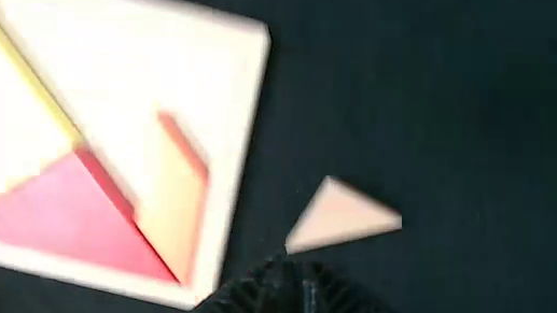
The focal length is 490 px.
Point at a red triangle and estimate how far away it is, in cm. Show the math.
Position in the image: (70, 212)
Opposite edges: (77, 260), (100, 164)
Size in pixels = sqrt((100 - 77)^2 + (260 - 164)^2) = 99 px
Actual size: about 4.3 cm
Depth = focal length * actual size / size in pixels = 490 * 4.3 / 99 = 21.3 cm
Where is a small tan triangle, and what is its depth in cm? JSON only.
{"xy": [338, 215], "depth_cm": 19.6}
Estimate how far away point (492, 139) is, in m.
0.197
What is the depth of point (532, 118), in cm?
19.4
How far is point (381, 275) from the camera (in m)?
0.215
